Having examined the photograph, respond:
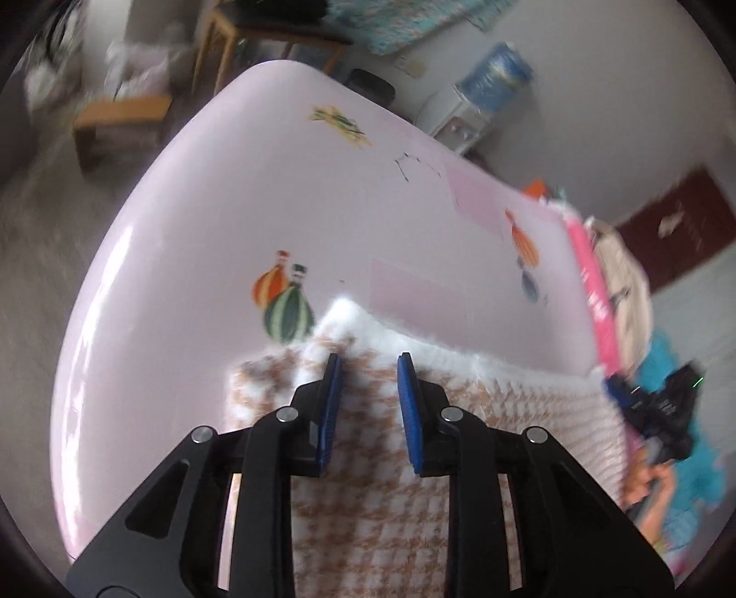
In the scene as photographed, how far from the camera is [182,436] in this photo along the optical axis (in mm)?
98

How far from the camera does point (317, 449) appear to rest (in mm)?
67

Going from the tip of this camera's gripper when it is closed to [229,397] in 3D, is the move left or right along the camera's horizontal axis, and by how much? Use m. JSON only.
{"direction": "left", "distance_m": 0.067}

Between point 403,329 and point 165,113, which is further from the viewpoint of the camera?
point 165,113

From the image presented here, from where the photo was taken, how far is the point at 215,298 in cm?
13.4

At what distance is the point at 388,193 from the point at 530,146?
6.121 ft

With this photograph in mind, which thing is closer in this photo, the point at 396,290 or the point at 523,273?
the point at 396,290

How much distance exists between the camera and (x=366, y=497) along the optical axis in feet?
0.34

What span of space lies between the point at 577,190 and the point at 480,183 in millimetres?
2186

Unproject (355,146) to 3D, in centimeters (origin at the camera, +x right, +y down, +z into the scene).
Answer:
(-1.4, -14.1, 24.7)

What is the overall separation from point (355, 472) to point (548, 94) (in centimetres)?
193.7

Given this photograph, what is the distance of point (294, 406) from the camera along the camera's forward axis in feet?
0.27

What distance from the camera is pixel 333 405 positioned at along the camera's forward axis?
0.297ft

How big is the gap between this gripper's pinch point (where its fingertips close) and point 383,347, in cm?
1.5

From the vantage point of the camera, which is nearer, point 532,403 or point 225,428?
point 225,428

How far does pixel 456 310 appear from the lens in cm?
23.1

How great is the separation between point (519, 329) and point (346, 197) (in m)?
0.22

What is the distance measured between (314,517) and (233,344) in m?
0.09

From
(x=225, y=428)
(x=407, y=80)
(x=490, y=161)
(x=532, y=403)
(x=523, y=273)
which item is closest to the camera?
(x=225, y=428)

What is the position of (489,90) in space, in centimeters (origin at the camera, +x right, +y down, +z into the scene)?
(58.6, -99.1, 103.4)

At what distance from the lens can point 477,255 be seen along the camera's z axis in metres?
0.28

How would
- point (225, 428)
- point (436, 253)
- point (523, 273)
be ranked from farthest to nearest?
point (523, 273) → point (436, 253) → point (225, 428)

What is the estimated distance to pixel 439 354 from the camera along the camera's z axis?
0.15m

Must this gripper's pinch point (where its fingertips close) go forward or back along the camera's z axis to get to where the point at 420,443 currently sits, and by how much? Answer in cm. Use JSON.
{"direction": "back", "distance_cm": 6.0}

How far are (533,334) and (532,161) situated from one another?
6.196 feet

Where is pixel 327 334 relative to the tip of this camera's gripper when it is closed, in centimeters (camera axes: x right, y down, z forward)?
(-2.1, -1.5, 0.6)

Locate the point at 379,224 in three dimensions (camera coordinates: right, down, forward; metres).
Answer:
(0.007, -0.055, 0.223)
